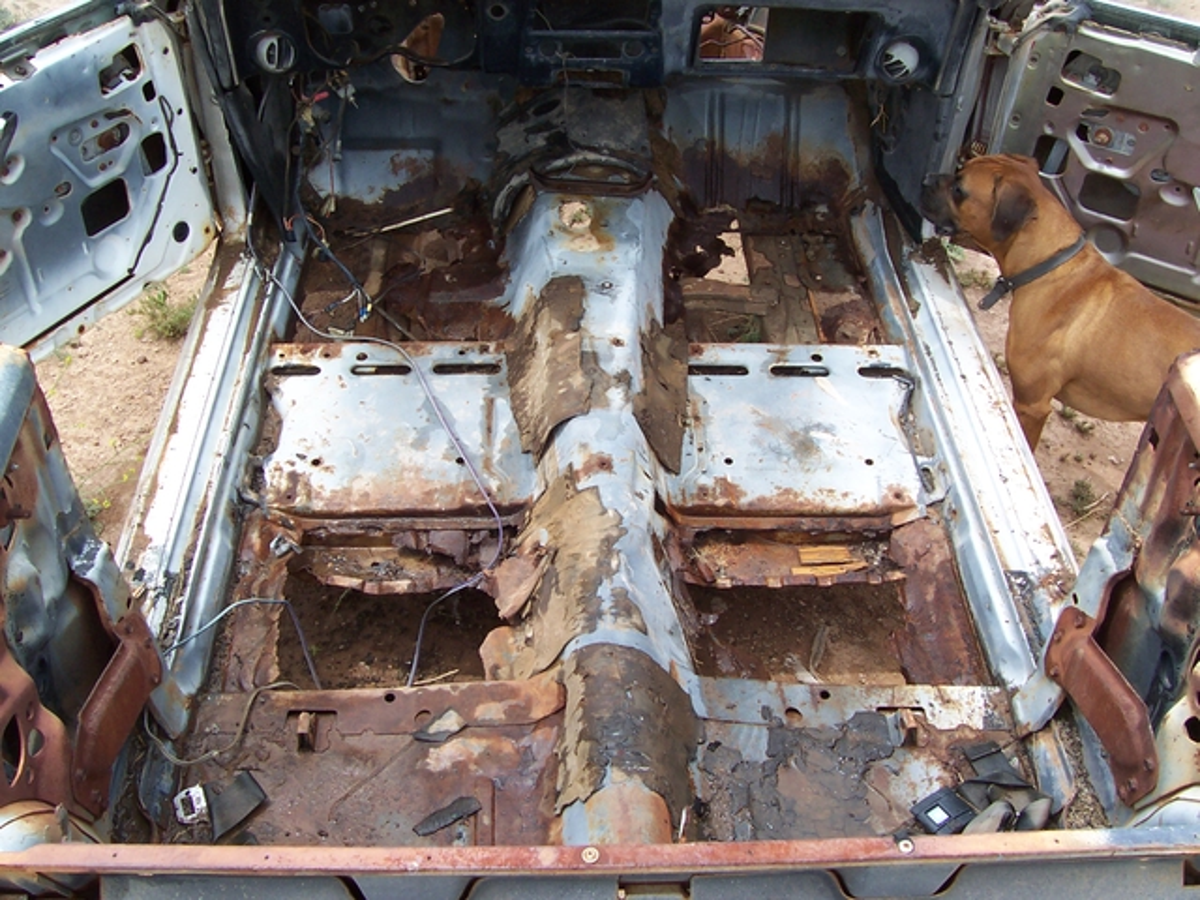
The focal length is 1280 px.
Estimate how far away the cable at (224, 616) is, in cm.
192.8
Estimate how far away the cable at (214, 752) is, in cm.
177.6
